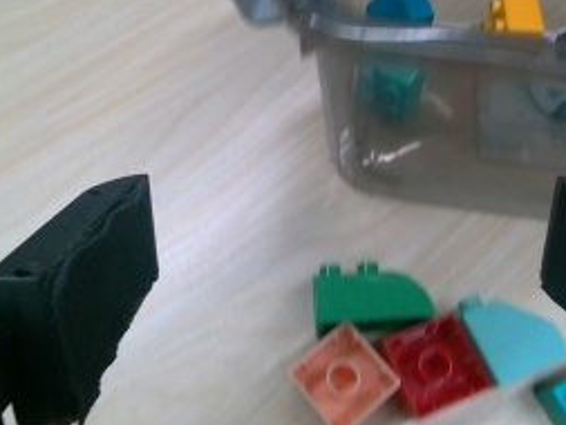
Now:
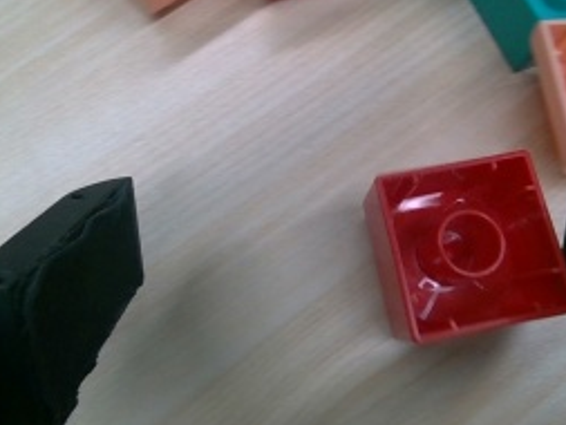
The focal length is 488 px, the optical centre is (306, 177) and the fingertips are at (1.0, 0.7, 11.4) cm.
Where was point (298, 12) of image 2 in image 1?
[430, 424]
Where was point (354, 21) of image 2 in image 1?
out of view
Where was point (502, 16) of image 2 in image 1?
out of view
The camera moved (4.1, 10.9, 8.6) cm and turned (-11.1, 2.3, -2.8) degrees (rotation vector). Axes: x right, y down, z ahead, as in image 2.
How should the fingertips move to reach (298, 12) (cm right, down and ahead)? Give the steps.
In image 1: (430, 424)
Lens distortion: small
Without the rotation = (430, 424) rotated by (11.1, -2.3, 2.8) degrees = (392, 318)
Parallax in y = 318 − 12 = 306 px
Pixels from centre = 318 − 177 = 141 px
Depth = (focal length × move down − pixels from centre × move ahead) / parallax = (488 × 10.9 − 141 × 8.6) / 306 = (5319.2 − 1212.6) / 306 = 4106.6 / 306 = 13.4 cm
Right of the camera = (x − centre x) × depth / focal length = (298 − 306) × 13.4 / 488 = -0.2 cm
Down from the camera = (y − centre y) × depth / focal length = (12 − 177) × 13.4 / 488 = -4.5 cm
Offset = (right, down, depth) − fingertips = (-0.2, -4.5, 13.4) − (1.0, 0.7, 11.4) = (-1.2, -5.2, 2.0) cm
Between the fingers? no
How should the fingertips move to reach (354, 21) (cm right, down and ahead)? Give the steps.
In image 1: out of view, so can't triangulate
Depth ≈ 13.2 cm
Right of the camera = (x − centre x) × depth / focal length = (354 − 306) × 13.2 / 488 = 1.3 cm
Down from the camera = (y − centre y) × depth / focal length = (21 − 177) × 13.2 / 488 = -4.2 cm
Offset = (right, down, depth) − fingertips = (1.3, -4.2, 13.2) − (1.0, 0.7, 11.4) = (0.3, -4.9, 1.8) cm
Between the fingers? no
